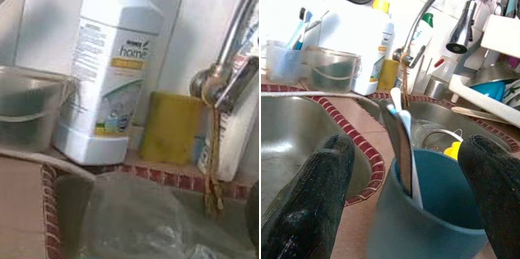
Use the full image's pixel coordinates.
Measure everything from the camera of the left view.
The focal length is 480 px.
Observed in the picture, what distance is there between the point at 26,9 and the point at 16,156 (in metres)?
0.195

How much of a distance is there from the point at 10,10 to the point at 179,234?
34.6 centimetres

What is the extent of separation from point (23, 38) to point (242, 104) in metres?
0.285

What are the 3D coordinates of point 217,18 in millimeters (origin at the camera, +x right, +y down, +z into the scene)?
(110, -141, 655)

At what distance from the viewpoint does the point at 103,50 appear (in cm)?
54.2

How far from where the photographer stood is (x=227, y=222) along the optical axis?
64.2 centimetres

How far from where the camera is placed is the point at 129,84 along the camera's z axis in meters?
0.567

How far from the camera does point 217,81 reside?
2.088 ft

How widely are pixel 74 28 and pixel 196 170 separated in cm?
24.6

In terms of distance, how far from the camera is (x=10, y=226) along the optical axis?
390mm

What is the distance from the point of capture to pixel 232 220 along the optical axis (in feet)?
2.111

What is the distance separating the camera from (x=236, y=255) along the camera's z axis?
63.5cm

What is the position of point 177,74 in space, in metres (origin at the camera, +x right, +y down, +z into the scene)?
(0.061, -0.072, 0.666)

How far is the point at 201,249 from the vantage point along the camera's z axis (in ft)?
2.004

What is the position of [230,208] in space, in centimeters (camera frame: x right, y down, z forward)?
(12.8, 10.2, 64.1)

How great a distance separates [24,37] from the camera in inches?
24.12

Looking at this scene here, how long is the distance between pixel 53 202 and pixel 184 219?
19.7 cm

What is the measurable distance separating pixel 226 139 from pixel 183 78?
0.100 metres
